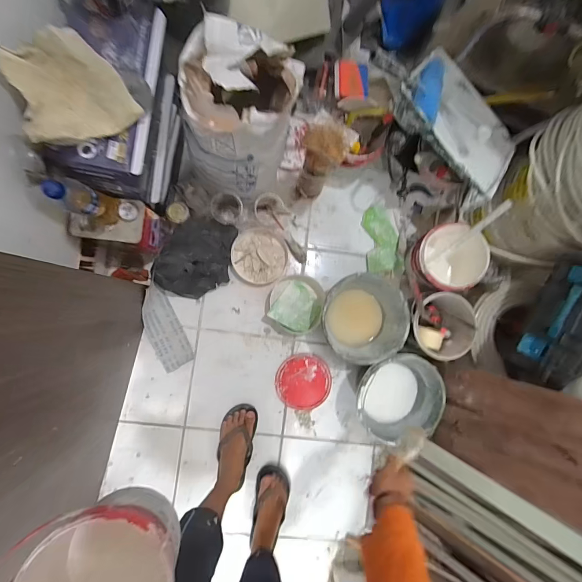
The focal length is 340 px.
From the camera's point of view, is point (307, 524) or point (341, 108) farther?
point (307, 524)

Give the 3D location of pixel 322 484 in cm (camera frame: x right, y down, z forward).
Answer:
(10.1, 62.0, 107.6)

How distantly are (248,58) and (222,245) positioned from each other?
53.7cm

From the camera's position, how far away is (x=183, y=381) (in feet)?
3.434

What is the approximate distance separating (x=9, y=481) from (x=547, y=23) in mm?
1427

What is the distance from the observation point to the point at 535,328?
839 mm

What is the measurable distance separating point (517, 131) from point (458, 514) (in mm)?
1149

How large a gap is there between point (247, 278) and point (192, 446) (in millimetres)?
550

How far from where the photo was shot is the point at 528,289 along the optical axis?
1.063 metres

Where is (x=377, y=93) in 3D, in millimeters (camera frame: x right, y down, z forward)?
(315, -714, 1214)

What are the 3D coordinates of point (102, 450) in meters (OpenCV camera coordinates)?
(-0.551, 0.467, 0.982)

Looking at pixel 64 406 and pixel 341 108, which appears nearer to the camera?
pixel 64 406

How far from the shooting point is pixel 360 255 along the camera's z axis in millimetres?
1120

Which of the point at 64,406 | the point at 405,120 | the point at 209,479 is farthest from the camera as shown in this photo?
the point at 209,479

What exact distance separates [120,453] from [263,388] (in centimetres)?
47.0

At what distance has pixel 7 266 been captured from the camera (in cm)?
44.5

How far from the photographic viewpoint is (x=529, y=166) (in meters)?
0.882

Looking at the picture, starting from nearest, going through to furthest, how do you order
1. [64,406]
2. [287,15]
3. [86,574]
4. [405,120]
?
[86,574] < [64,406] < [405,120] < [287,15]

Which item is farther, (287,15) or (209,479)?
(209,479)

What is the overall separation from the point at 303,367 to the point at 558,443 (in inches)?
25.62

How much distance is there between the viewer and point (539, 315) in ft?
2.747

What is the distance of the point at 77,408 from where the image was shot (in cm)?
73.1

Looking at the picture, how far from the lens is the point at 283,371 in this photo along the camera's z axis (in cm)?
107.7
